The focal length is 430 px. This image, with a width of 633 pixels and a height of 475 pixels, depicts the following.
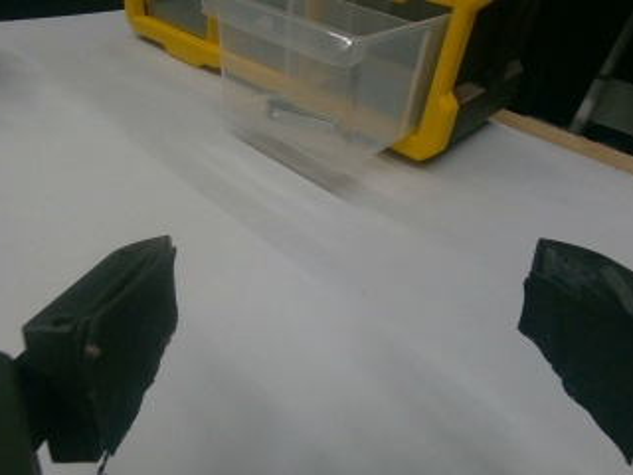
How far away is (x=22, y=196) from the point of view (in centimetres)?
24.6

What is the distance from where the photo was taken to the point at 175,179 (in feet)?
0.910

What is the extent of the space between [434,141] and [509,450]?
202 millimetres

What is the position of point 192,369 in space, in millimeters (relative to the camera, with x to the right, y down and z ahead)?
(-50, 54, 174)

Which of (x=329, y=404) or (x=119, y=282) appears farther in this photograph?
(x=329, y=404)

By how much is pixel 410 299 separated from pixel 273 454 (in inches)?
4.02

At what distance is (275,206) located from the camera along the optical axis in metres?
0.266

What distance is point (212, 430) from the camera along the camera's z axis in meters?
0.155

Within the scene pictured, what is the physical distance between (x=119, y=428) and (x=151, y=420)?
9.7 centimetres

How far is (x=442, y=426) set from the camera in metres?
0.168

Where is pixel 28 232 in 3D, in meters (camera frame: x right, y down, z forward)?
(-0.153, -0.003, 0.223)

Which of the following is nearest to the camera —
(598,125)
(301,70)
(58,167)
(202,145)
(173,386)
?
(173,386)

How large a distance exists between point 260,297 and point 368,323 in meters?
0.053

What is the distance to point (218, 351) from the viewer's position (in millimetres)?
182

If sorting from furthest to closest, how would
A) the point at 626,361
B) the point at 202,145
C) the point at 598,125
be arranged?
the point at 598,125
the point at 202,145
the point at 626,361

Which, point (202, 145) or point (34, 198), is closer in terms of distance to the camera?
point (34, 198)

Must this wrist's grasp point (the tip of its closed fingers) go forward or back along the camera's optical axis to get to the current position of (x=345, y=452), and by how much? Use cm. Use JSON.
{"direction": "forward", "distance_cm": 4.3}

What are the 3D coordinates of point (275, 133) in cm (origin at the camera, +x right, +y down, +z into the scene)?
(-2.7, -6.9, 28.4)

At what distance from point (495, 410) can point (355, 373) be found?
2.29 inches

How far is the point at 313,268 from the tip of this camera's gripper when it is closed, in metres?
0.116

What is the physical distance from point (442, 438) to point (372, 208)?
0.147 m

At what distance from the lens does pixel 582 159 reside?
1.203 ft

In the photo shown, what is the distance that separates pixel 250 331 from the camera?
192 mm

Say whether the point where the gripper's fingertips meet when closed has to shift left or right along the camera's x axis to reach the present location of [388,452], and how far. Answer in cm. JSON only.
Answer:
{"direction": "right", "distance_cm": 2.0}

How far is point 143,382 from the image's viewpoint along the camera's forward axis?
7.7 centimetres

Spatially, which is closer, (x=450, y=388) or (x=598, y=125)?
(x=450, y=388)

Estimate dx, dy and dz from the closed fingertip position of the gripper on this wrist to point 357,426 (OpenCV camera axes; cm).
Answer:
(0.9, 6.5, 5.1)
